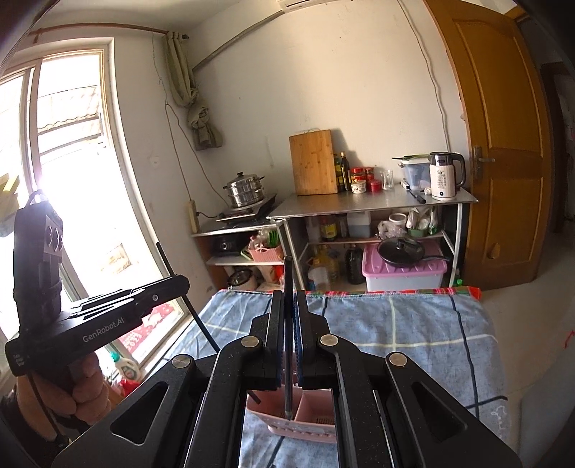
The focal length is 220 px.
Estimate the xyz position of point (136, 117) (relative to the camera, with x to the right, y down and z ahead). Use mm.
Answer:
(-984, -812, 1032)

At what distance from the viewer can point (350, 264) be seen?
1600mm

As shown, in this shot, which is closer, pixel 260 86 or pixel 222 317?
pixel 222 317

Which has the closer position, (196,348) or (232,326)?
(196,348)

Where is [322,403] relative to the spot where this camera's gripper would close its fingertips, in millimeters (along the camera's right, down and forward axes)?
(49, 184, 112)

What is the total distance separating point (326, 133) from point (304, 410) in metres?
1.458

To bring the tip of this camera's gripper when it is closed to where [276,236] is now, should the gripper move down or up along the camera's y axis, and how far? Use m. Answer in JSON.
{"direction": "up", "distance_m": 0.071}

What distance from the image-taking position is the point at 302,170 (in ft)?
4.886

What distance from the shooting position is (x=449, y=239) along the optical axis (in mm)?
1113

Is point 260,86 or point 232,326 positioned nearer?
point 232,326

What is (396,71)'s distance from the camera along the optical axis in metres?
0.983

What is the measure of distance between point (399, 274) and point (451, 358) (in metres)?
0.897

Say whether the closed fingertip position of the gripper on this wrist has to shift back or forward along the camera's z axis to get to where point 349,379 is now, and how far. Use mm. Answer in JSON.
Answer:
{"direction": "back", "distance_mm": 73}

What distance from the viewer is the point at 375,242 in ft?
4.714

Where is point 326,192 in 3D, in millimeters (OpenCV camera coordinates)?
(275, -338, 1465)

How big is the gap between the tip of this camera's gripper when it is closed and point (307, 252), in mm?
1462

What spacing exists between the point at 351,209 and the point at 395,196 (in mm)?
300

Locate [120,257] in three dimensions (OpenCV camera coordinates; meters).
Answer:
(-3.060, 0.282, 3.244)

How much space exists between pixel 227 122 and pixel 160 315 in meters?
1.788

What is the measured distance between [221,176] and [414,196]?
1.506m

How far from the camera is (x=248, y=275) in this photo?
1.683 m

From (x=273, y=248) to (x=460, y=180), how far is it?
115.6 centimetres

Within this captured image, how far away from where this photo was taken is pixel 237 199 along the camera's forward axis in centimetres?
144.1

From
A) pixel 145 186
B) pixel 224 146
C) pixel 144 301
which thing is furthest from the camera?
pixel 224 146

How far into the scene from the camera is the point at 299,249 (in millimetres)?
1429

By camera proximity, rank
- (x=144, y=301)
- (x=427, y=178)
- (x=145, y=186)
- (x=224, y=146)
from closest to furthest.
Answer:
(x=144, y=301) → (x=427, y=178) → (x=145, y=186) → (x=224, y=146)

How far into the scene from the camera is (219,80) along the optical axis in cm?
138.4
